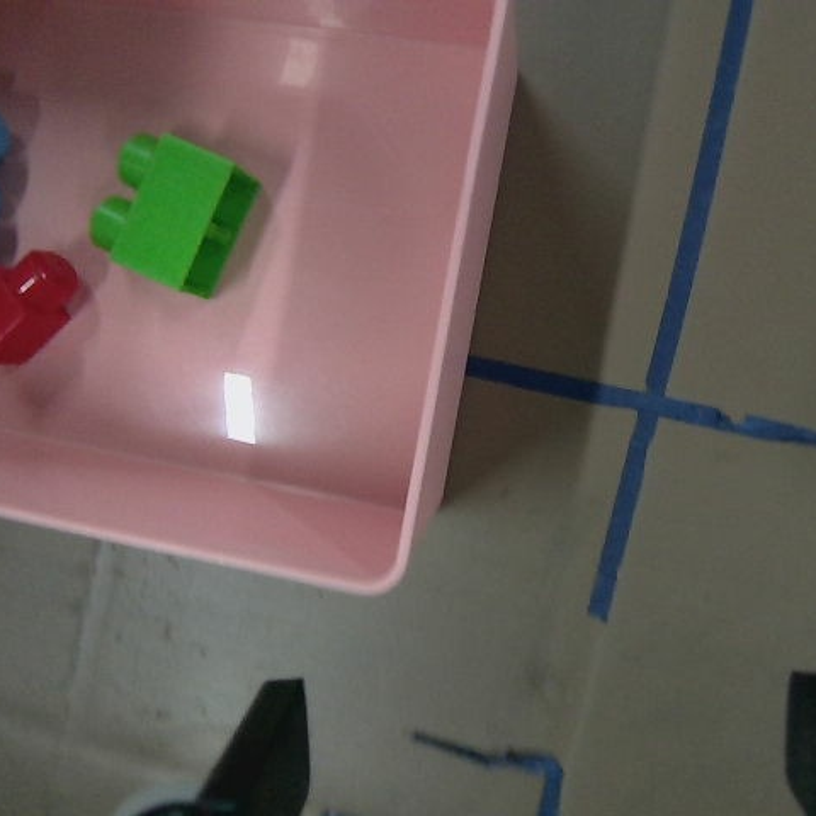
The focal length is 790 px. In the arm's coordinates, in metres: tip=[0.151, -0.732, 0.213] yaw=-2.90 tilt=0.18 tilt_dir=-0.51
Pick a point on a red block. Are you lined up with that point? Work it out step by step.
Red block: pixel (2, 318)
Where the gripper would land: (573, 537)
Error right in the image ≈ -0.264 m
Error up in the image ≈ 0.107 m
Image right, in the arm's axes = (cos(yaw), sin(yaw)) = (cos(-2.90), sin(-2.90)) = (-0.971, -0.239)
Image up, in the arm's axes = (-sin(yaw), cos(yaw)) = (0.239, -0.971)
Move = error right × image right + error up × image up = -0.264 × (-0.971, -0.239) + 0.107 × (0.239, -0.971) = (0.282, -0.041) m
New position = tip + move = (0.151, -0.732) + (0.282, -0.041) = (0.433, -0.773) m
Length of the move = √(0.282² + (-0.041)²) = 0.285 m
Lined up (within 0.02 m)? 0.285 ≥ 0.02, so no
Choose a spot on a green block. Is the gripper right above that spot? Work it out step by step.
Green block: pixel (177, 233)
Where the gripper would land: (573, 537)
Error right in the image ≈ -0.171 m
Error up in the image ≈ 0.141 m
Image right, in the arm's axes = (cos(yaw), sin(yaw)) = (cos(-2.90), sin(-2.90)) = (-0.971, -0.239)
Image up, in the arm's axes = (-sin(yaw), cos(yaw)) = (0.239, -0.971)
Move = error right × image right + error up × image up = -0.171 × (-0.971, -0.239) + 0.141 × (0.239, -0.971) = (0.200, -0.096) m
New position = tip + move = (0.151, -0.732) + (0.200, -0.096) = (0.351, -0.828) m
Length of the move = √(0.200² + (-0.096)²) = 0.222 m
Lined up (within 0.02 m)? 0.222 ≥ 0.02, so no
